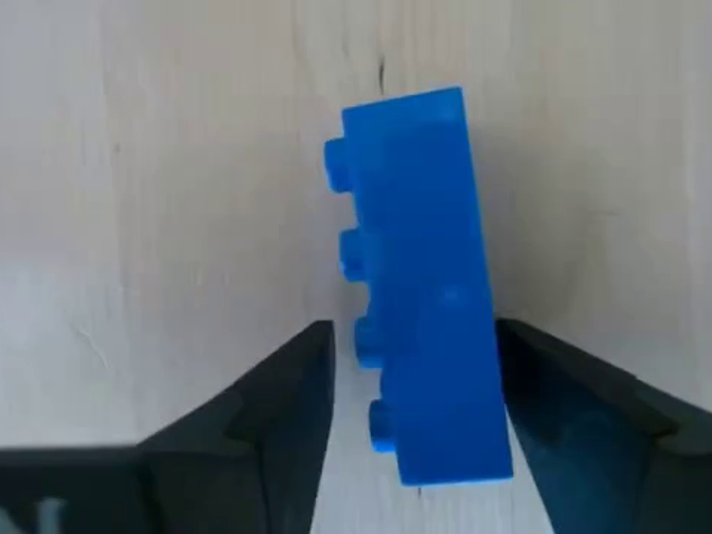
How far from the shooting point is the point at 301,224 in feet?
0.326

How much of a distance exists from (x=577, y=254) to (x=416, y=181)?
4.1 cm

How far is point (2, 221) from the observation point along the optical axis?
110 mm

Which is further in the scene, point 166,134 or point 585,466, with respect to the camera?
point 166,134

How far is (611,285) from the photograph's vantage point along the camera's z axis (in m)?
0.092

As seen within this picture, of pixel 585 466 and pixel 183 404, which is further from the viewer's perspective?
pixel 183 404

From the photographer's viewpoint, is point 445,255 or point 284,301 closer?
point 445,255

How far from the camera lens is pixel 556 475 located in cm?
7.9

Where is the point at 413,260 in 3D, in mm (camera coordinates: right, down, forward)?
(9, -1, 74)

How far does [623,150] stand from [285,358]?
73 mm

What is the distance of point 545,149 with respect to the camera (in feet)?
0.296

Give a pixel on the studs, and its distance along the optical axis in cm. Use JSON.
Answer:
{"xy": [371, 343], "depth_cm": 7.7}

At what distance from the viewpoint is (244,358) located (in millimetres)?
106

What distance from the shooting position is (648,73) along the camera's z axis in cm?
8.5

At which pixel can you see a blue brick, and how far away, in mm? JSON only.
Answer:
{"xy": [419, 282], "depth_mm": 75}

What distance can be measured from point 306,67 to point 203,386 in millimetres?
71

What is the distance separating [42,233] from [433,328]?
91 mm

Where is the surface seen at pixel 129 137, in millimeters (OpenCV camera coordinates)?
(-47, -27, 102)

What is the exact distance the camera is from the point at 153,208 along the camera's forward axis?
10.3 centimetres
